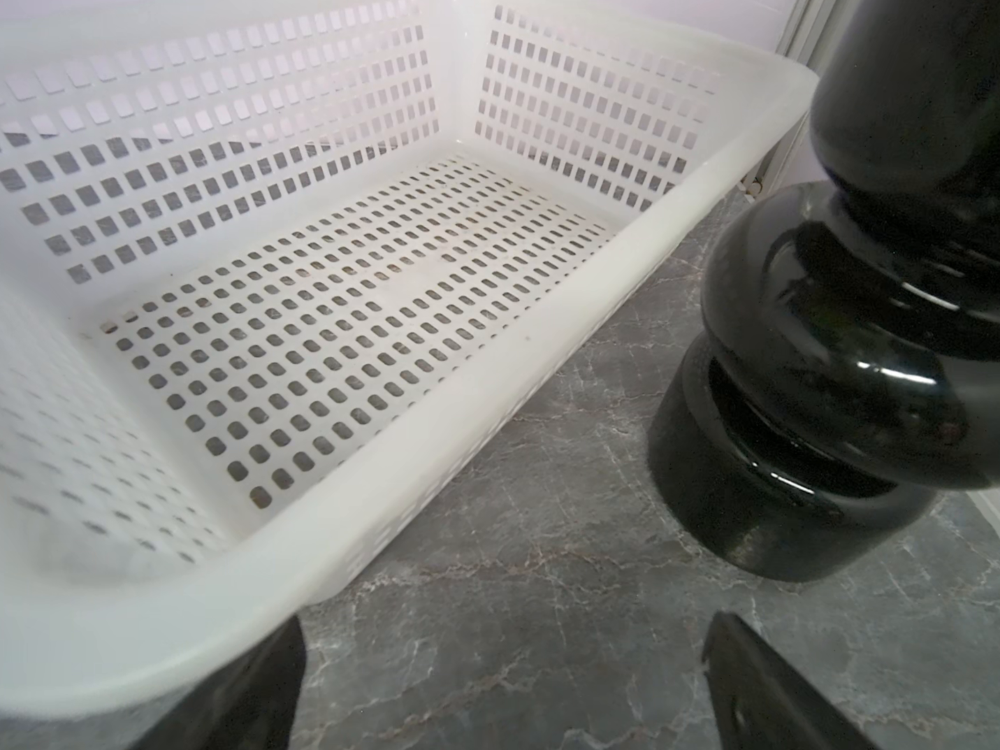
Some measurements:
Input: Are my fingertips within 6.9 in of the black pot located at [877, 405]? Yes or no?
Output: yes
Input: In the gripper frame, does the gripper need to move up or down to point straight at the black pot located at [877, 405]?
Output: up
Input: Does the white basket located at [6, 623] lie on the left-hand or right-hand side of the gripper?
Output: left
